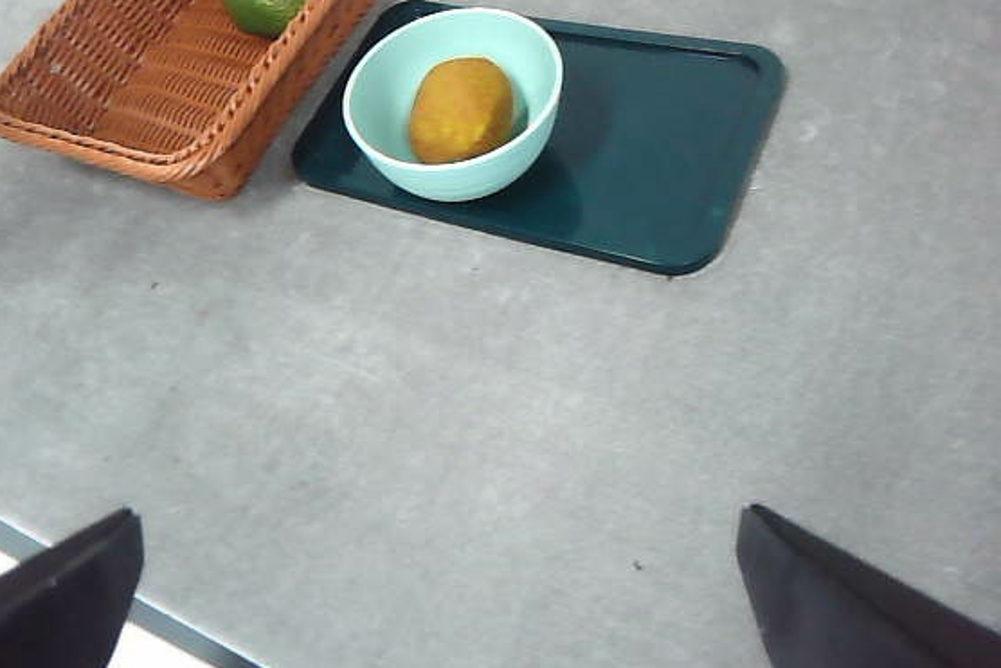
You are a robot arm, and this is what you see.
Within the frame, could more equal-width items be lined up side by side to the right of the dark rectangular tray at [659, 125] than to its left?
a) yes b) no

b

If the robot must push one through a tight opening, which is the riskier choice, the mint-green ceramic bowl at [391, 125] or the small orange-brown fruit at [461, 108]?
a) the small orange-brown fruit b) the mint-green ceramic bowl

b

